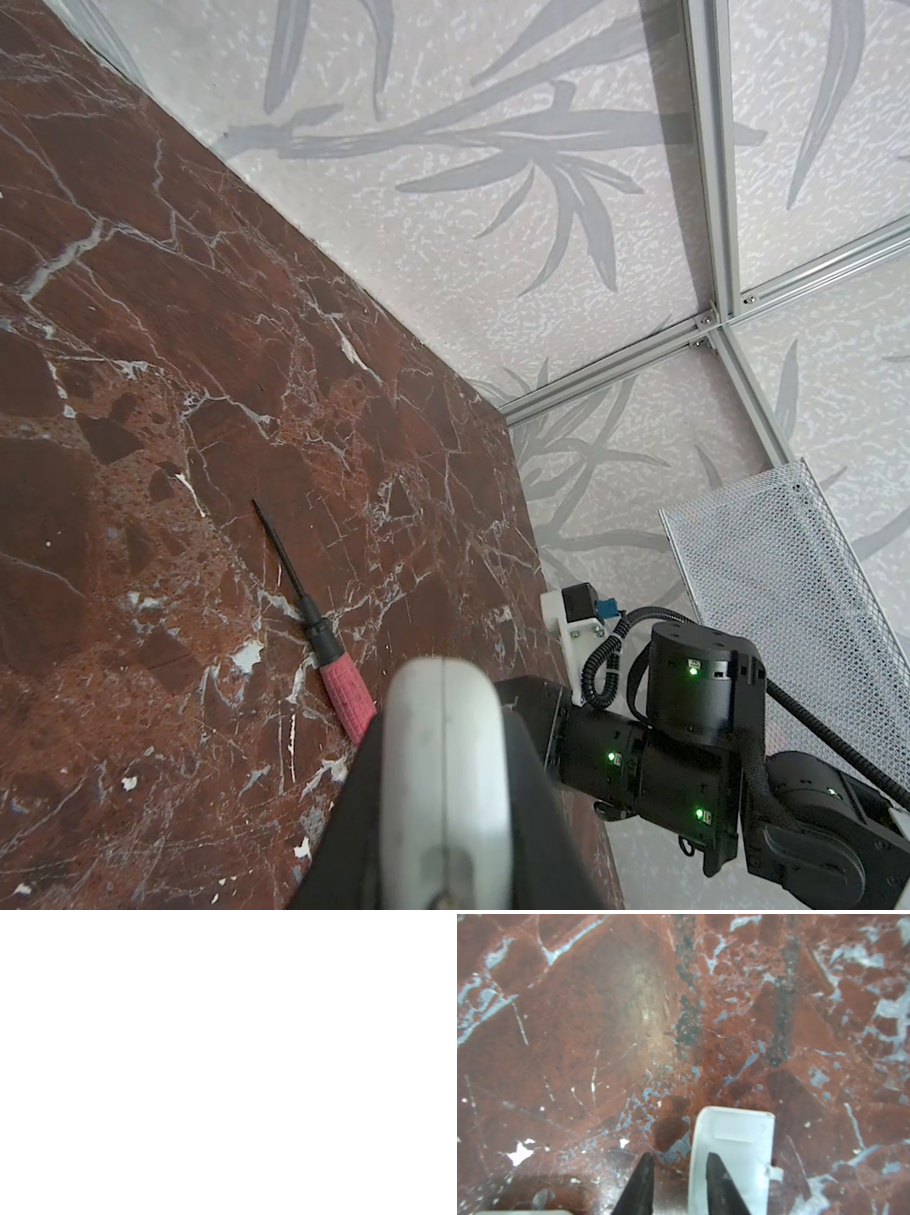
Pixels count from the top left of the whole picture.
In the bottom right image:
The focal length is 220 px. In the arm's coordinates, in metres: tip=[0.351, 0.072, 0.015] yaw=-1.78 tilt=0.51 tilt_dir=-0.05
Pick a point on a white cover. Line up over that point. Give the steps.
White cover: pixel (736, 1136)
Going straight down, the gripper lands at: (676, 1155)
Offset right in the image ≈ 0.028 m
Offset up in the image ≈ 0.010 m
Image right, in the arm's axes = (cos(yaw), sin(yaw)) = (cos(-1.78), sin(-1.78)) = (-0.208, -0.978)
Image up, in the arm's axes = (-sin(yaw), cos(yaw)) = (0.978, -0.208)
Move = offset right × image right + offset up × image up = 0.028 × (-0.208, -0.978) + 0.010 × (0.978, -0.208) = (0.004, -0.029) m
Target = tip + move = (0.351, 0.072) + (0.004, -0.029) = (0.355, 0.043) m
Distance to move = √(0.004² + (-0.029)²) = 0.029 m
Lined up to begin with (within 0.02 m)? 0.029 ≥ 0.02, so no
